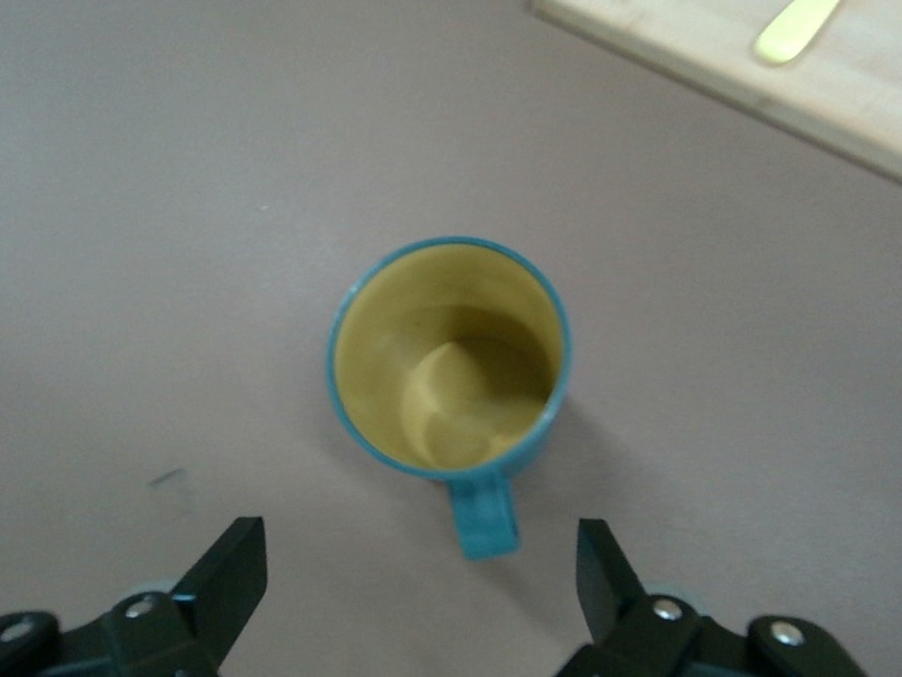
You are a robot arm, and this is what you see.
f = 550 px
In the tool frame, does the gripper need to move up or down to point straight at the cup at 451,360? Up.
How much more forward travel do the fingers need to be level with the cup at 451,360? 0.116m.
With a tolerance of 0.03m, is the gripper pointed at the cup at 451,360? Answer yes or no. No.
